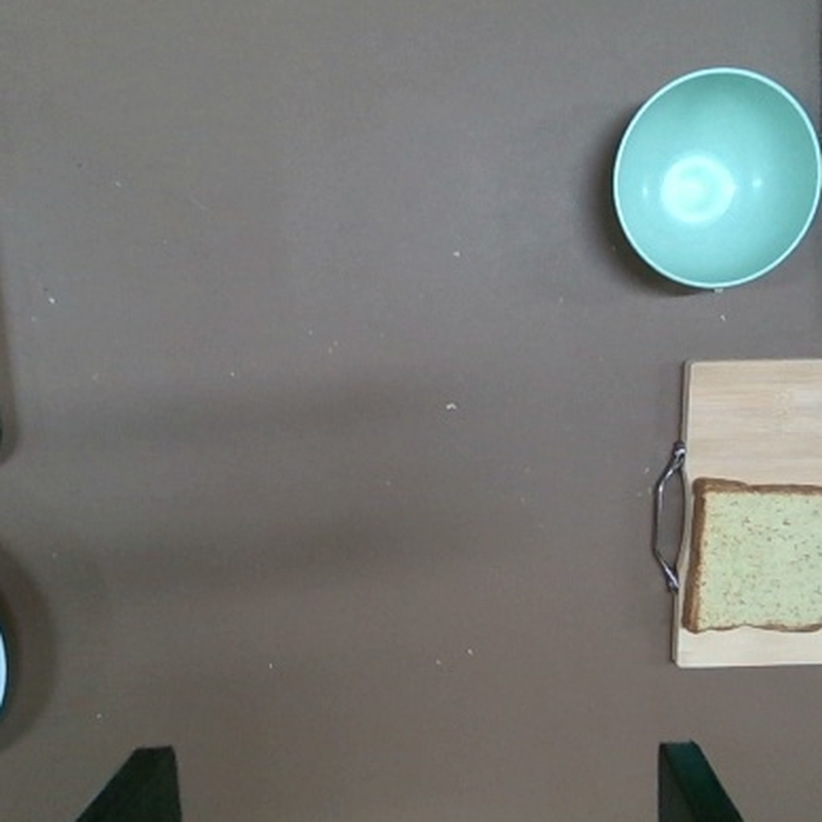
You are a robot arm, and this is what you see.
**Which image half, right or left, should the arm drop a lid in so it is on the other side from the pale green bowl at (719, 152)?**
left

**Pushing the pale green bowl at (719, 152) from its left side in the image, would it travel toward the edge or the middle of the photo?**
the edge

